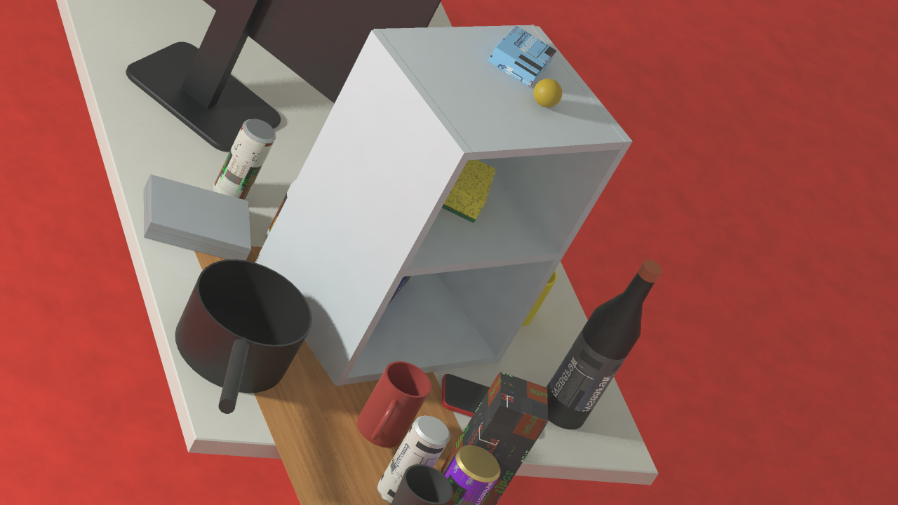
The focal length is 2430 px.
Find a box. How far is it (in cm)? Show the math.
Location: (506, 426)
Endpoints: (471, 419), (527, 454)
Apparent span = √((527 - 471)² + (454 - 419)²) = 66 px
True span ≈ 9.3 cm
Distance from the camera = focal length · true span / apparent span = 2430 · 9.3 / 66 = 342.4 cm
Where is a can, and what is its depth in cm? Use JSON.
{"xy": [414, 452], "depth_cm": 324.2}
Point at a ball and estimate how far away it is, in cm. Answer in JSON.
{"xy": [548, 92], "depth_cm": 332.7}
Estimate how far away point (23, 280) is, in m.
4.314
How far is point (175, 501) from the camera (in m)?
4.063
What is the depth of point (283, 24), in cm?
369.0
